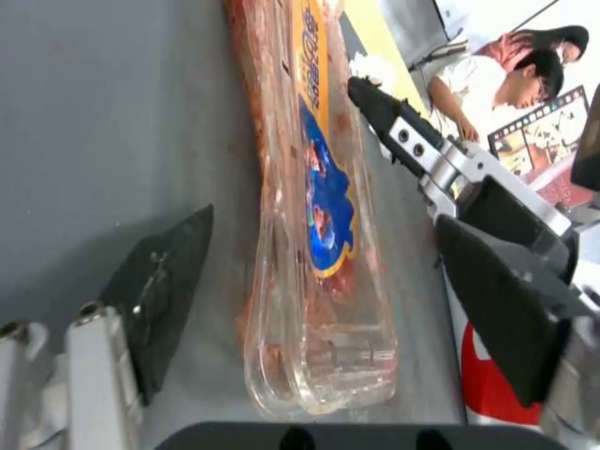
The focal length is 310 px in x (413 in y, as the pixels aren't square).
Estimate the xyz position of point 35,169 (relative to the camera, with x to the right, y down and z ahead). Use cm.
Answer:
(-7.4, -1.2, 8.3)

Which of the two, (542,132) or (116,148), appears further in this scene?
(542,132)

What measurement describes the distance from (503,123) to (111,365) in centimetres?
211.6

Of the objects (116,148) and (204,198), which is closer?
(116,148)

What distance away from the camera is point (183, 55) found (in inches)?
5.48

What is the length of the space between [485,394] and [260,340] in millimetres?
337

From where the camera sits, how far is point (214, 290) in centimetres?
11.9

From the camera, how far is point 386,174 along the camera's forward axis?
338 millimetres

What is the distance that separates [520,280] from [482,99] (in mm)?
2174

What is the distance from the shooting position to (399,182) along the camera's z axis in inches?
14.62

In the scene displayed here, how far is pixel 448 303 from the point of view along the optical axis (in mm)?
415

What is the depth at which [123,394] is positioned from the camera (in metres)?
0.064

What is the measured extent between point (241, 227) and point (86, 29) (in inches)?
3.12

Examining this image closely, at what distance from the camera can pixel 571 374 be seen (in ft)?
0.222

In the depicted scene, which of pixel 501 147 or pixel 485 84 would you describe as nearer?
pixel 501 147

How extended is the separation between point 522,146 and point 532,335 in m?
1.599

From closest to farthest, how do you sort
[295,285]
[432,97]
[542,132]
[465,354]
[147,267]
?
[147,267], [295,285], [465,354], [542,132], [432,97]

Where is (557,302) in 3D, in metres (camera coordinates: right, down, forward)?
(0.064, 0.015, 0.075)

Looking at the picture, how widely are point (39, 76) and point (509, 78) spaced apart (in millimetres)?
2298

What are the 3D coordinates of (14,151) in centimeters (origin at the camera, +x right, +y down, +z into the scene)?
(-7.7, -1.5, 8.0)

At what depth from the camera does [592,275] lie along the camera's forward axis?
0.416 ft

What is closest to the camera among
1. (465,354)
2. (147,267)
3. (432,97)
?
(147,267)

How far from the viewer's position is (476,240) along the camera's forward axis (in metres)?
0.100
